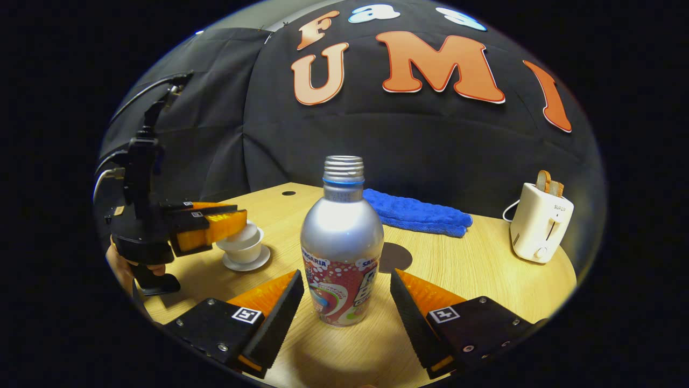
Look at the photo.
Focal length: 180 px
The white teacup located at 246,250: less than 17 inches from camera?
yep

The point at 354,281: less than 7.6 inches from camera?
yep

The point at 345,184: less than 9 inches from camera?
yep

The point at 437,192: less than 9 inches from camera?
nope

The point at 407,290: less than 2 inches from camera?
nope

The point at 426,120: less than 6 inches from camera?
nope

